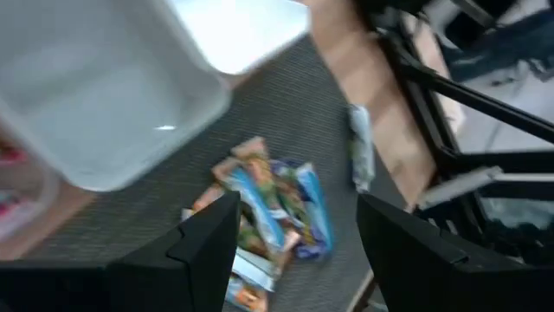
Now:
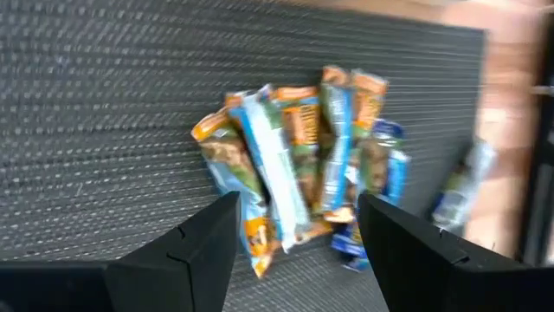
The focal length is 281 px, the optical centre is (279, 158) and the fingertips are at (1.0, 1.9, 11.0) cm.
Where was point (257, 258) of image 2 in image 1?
[257, 309]
